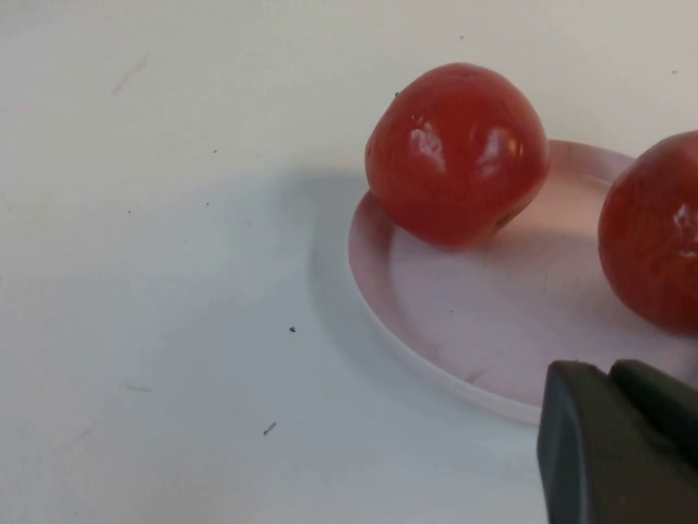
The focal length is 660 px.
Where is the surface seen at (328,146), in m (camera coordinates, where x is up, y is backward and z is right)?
(0.079, -0.403, -0.010)

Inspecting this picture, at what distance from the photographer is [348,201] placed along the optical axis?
0.362 meters

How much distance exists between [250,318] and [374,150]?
0.094 m

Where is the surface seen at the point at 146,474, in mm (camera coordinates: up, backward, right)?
(-71, -239, -71)

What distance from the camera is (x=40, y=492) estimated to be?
0.769ft

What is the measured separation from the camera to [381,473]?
23.9 cm

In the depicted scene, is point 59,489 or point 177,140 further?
point 177,140

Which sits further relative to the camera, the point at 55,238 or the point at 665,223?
the point at 55,238

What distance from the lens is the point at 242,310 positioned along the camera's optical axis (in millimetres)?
300

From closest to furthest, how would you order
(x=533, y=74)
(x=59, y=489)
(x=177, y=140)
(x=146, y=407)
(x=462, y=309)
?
1. (x=59, y=489)
2. (x=146, y=407)
3. (x=462, y=309)
4. (x=177, y=140)
5. (x=533, y=74)

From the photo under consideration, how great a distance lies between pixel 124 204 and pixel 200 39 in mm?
215

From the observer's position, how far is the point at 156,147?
1.322 feet

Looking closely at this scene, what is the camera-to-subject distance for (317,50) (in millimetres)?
504

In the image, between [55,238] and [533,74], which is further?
[533,74]

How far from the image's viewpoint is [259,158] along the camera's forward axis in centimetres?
39.3

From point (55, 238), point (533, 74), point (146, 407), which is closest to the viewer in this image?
point (146, 407)

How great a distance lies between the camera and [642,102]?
1.454 ft

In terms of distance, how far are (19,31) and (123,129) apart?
19.5 centimetres

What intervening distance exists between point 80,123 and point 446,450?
31.6 cm

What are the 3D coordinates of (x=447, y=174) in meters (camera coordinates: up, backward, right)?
(0.043, -0.276, 0.043)

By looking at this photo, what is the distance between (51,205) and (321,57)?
23.2 cm

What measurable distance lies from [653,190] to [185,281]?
0.674ft

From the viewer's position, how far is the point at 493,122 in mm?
273
